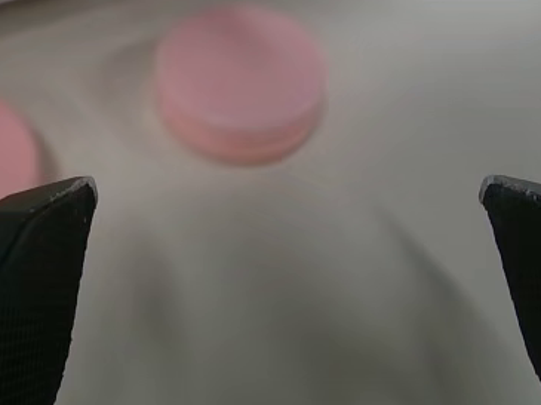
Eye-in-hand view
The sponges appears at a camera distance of 0.181 metres.
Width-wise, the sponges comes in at 0.053 metres.
